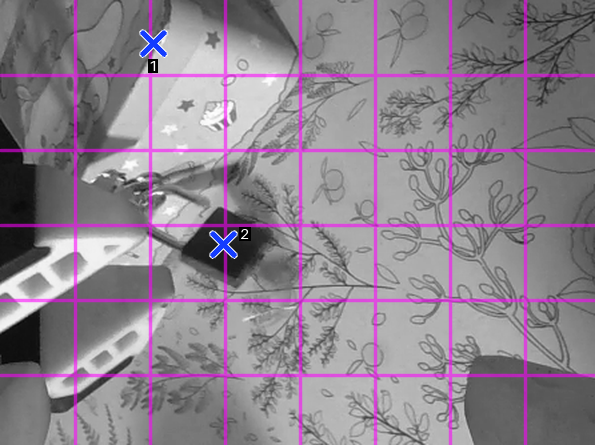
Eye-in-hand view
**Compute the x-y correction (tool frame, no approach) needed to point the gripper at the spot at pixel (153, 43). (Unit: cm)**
Left by 3.4 centimetres, up by 4.1 centimetres.

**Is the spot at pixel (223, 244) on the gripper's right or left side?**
Left.

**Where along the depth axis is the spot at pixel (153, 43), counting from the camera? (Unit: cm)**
~18.3 centimetres.

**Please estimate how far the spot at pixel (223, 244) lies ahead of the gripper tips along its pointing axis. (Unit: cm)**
~12.2 centimetres.

